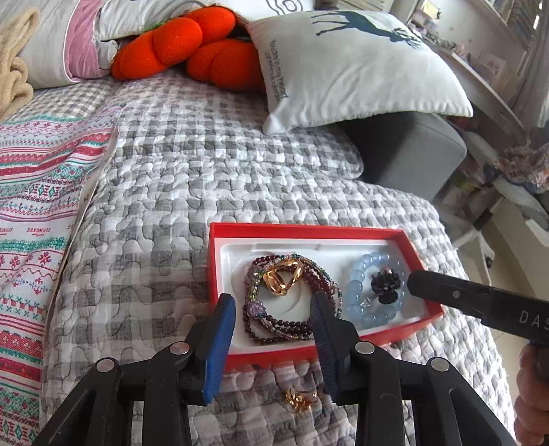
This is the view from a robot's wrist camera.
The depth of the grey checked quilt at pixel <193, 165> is 11.6 inches.
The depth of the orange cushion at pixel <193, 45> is 18.2 inches.
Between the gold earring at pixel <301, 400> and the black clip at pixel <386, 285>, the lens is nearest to the gold earring.
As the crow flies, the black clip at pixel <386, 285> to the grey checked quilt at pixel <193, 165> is 9.9 inches.
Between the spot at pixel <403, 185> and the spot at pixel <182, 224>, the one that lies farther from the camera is the spot at pixel <403, 185>.
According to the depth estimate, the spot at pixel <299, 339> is 5.8 inches from the camera.
